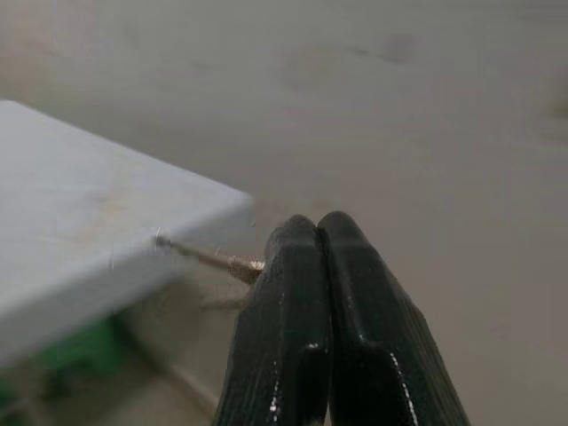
Tell me the distance from the viewpoint to the surface at column 330, row 295. 2.6 inches
Tell me the distance from the viewpoint to the surface at column 240, row 210. 14.7 inches
Tell me the distance from the viewpoint to the surface at column 46, row 256. 11.2 inches
Tell me the distance from the viewpoint to the surface at column 356, row 266. 2.7 inches
Tell me the distance from the viewpoint to the surface at column 178, row 412. 36.1 inches
Tell me the distance from the viewpoint to the surface at column 177, row 218. 13.7 inches
what is distance of the surface at column 111, row 272 to the camera 10.7 inches
